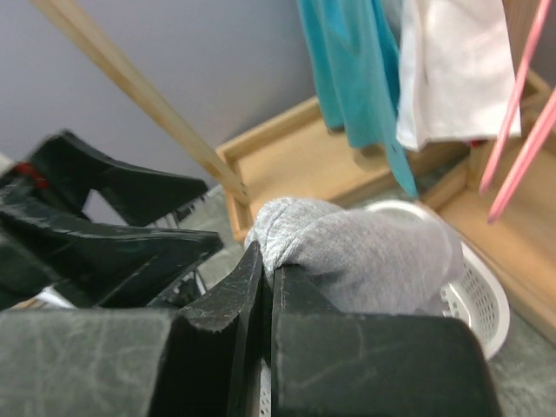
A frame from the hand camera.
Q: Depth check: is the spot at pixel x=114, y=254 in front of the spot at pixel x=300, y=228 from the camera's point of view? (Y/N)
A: N
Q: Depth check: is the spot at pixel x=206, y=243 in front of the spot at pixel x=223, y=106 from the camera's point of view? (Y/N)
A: Y
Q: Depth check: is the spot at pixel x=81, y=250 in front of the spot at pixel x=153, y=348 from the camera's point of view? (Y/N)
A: N
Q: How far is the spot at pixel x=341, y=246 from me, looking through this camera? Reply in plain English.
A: The distance between the lens and the spot at pixel x=341, y=246 is 129 mm.
